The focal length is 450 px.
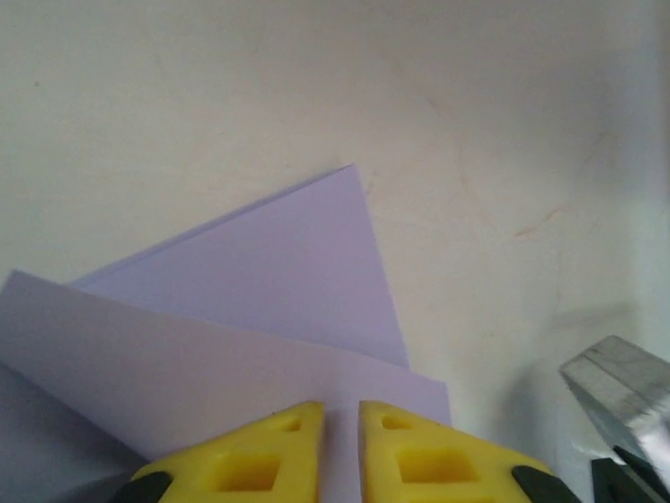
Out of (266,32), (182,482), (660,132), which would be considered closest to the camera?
(182,482)

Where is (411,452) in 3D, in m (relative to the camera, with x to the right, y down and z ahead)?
(0.012, 0.032, 0.070)

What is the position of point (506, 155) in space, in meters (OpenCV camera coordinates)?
(0.059, -0.033, 0.153)

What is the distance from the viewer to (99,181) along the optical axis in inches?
2.91

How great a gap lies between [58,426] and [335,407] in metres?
0.057

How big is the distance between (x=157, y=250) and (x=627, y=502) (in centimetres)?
18.9

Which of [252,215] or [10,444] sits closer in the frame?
[10,444]

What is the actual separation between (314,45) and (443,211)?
0.198 ft

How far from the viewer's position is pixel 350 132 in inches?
4.24

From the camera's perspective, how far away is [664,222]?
0.274 m

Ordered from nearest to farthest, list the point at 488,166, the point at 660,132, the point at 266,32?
the point at 266,32 → the point at 488,166 → the point at 660,132

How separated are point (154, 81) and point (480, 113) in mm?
101

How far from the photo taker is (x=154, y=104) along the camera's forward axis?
79mm

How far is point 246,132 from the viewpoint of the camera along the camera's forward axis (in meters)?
0.090

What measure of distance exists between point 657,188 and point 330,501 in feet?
0.865

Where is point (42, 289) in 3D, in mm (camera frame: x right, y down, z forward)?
(-45, 6, 68)

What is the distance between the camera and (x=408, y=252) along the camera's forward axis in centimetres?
12.4

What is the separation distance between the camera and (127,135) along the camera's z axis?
3.00 inches

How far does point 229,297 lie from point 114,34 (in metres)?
0.050

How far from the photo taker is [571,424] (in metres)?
0.206

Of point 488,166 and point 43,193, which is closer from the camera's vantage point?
point 43,193

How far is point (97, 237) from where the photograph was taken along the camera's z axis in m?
0.074

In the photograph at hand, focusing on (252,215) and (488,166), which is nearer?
(252,215)
